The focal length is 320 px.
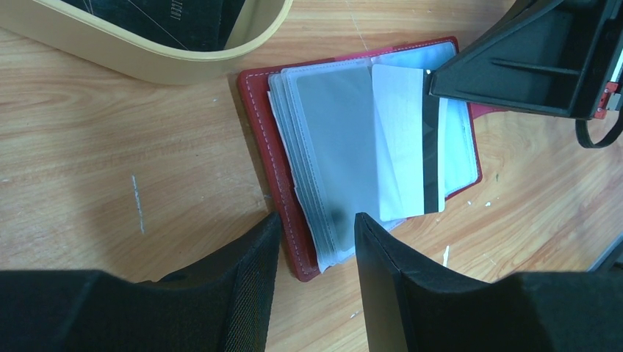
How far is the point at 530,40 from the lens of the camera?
0.179 meters

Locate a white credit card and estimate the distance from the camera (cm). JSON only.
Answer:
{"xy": [404, 139], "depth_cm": 18.1}

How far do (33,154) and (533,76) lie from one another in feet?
0.797

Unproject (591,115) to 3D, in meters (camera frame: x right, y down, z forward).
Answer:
(0.152, -0.035, 0.174)

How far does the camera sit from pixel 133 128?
4.78 inches

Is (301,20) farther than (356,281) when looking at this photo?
No

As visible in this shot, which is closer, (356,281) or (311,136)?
(311,136)

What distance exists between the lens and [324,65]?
152 millimetres

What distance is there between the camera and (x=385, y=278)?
8.2cm

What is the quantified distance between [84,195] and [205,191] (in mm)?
42

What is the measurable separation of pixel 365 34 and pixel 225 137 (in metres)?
0.104

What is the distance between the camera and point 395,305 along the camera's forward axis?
7.1 cm

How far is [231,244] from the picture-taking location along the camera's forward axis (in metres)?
0.102

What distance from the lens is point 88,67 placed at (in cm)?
11.3

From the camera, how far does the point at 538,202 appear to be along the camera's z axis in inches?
11.84

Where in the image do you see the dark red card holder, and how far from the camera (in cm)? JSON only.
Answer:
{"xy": [268, 154], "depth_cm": 14.5}

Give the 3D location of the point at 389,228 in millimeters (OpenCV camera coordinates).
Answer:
(40, 28, 178)

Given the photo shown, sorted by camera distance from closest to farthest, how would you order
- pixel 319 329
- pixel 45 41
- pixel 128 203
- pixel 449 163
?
pixel 45 41 < pixel 128 203 < pixel 319 329 < pixel 449 163
